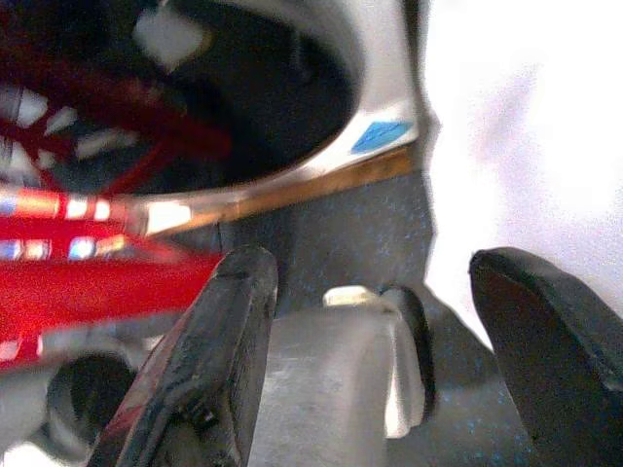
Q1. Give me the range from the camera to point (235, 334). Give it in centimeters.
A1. 6.3 cm.

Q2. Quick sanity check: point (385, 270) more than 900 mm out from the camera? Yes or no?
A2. No.

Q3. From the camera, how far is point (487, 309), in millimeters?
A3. 94 mm.

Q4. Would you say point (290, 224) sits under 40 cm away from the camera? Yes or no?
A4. No.

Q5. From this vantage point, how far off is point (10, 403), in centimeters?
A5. 31.7 cm.

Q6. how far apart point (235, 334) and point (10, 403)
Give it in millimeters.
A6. 370 mm.

